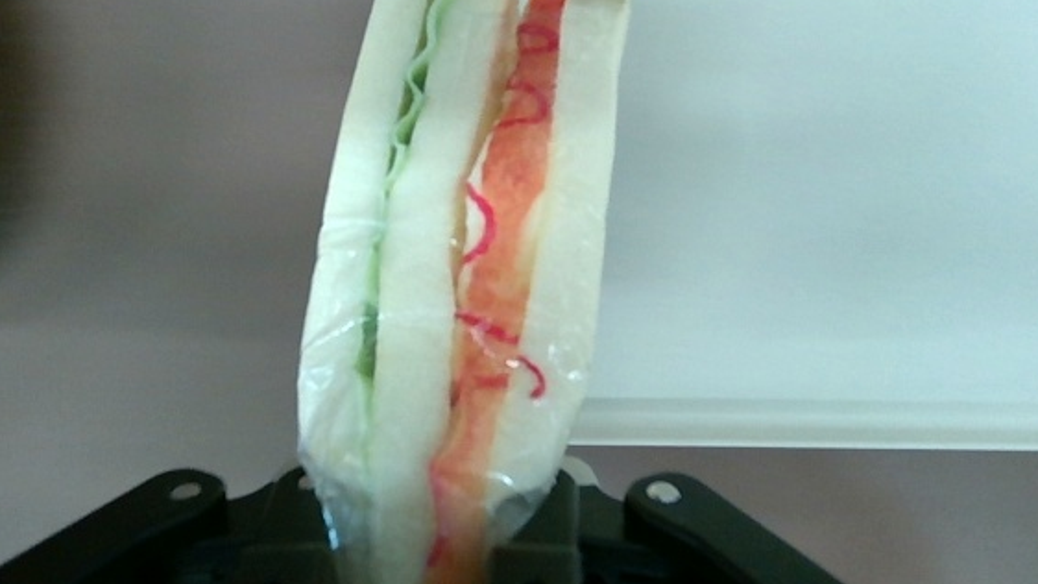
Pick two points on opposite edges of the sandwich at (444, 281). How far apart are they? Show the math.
True span ~ 4.5 cm
Edge pixels: (315, 268), (598, 297)
Span in pixels = sqrt((598 - 315)**2 + (297 - 268)**2) = 284 px
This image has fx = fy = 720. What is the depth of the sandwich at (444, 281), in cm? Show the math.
Distance = focal length * true span / span in pixels = 720 * 4.5 / 284 = 11.4 cm
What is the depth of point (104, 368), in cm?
33.1
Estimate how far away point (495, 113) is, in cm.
12.1
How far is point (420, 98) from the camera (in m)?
0.122
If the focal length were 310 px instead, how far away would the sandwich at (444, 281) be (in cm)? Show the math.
Distance = focal length * true span / span in pixels = 310 * 4.5 / 284 = 4.9 cm
